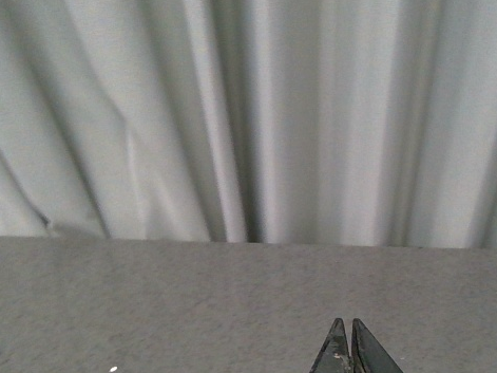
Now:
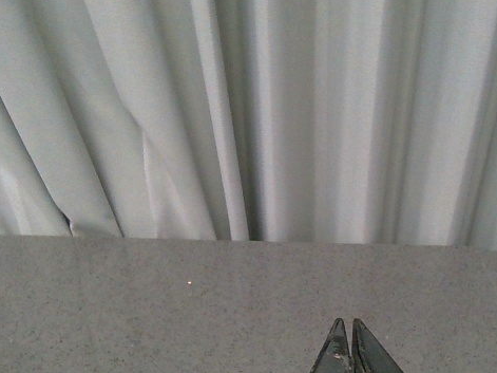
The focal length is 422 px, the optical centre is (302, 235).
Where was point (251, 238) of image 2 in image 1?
[249, 239]
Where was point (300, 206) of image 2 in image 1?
[303, 205]
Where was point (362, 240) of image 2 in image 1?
[371, 242]
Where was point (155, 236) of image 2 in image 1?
[143, 237]
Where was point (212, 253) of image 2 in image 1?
[206, 256]
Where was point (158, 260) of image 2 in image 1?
[146, 265]
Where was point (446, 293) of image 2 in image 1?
[467, 304]
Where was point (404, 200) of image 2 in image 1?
[417, 198]
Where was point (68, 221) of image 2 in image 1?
[46, 220]
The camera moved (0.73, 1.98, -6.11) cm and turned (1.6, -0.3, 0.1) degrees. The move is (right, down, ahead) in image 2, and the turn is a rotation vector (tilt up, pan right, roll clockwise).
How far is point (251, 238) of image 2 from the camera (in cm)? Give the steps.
In image 1: (249, 239)
Lens distortion: small
Without the rotation = (249, 239) rotated by (-1.6, 0.3, -0.1) degrees = (251, 251)
Shift in y = 251 - 238 = 13 px
Pixels from centre = 251 - 235 = 16 px
Depth = (focal length * move down - pixels from centre * move ahead) / shift = (422 * 1.98 - 16 * (-6.11)) / 13 = (835.56 - (-97.76)) / 13 = 933.32 / 13 = 71.8 cm
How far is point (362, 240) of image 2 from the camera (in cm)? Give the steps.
In image 1: (371, 242)
Lens distortion: small
Without the rotation = (371, 242) rotated by (-1.6, 0.3, -0.1) degrees = (373, 254)
Shift in y = 254 - 240 = 14 px
Pixels from centre = 254 - 235 = 19 px
Depth = (focal length * move down - pixels from centre * move ahead) / shift = (422 * 1.98 - 19 * (-6.11)) / 14 = (835.56 - (-116.09)) / 14 = 951.65 / 14 = 68.0 cm
